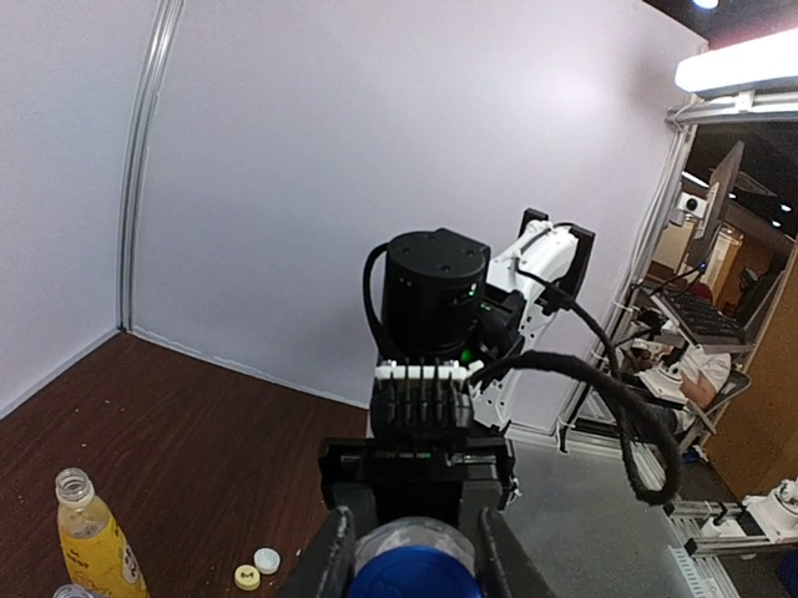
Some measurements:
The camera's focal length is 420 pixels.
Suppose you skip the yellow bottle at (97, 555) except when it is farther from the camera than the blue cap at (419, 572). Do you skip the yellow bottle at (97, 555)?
No.
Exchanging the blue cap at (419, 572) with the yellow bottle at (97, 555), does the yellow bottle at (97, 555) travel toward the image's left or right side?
Right.
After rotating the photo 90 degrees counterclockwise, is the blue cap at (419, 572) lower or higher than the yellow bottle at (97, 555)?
Higher.
